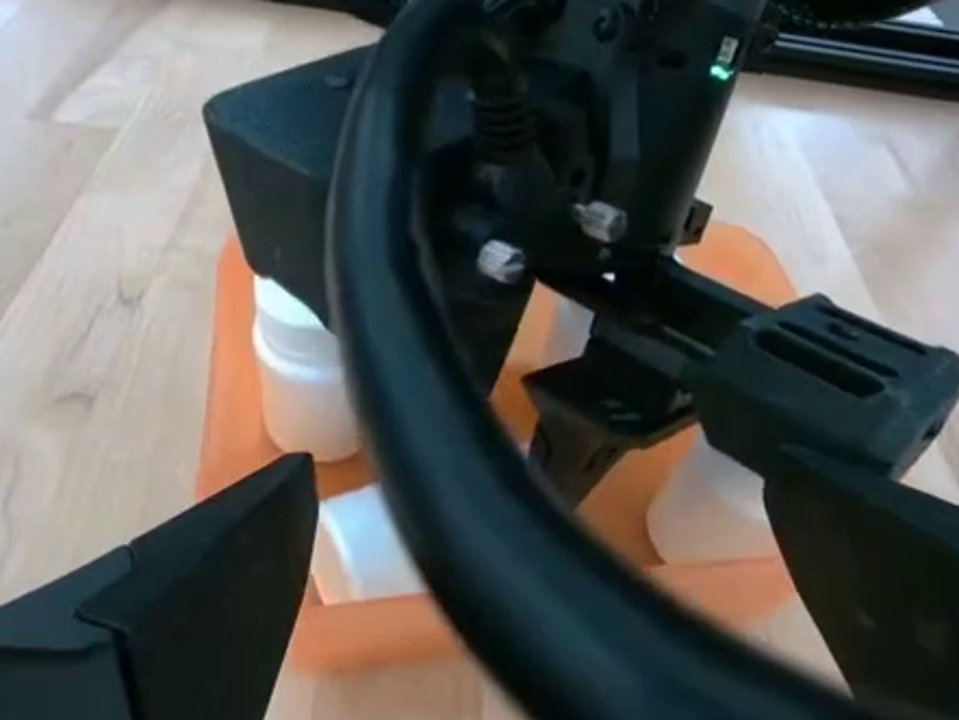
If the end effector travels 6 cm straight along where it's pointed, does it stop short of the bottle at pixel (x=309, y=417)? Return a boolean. true
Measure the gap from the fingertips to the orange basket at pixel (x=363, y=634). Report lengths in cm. Around 11.2 cm to the orange basket at pixel (x=363, y=634).
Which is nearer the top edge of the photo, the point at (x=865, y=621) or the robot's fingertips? The robot's fingertips are nearer the top of the photo than the point at (x=865, y=621).
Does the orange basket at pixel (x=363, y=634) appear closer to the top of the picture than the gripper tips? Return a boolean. False.
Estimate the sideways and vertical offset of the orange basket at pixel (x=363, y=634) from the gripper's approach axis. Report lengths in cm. In the gripper's own frame, pointing the fingers straight at the orange basket at pixel (x=363, y=634) calls for a shift of 4.1 cm left and 8.6 cm down.
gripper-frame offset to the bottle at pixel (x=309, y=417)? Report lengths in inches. The TCP reaches the bottle at pixel (x=309, y=417) after a tool-frame translation of 2.5 in left, 1.7 in down and 4.2 in forward.
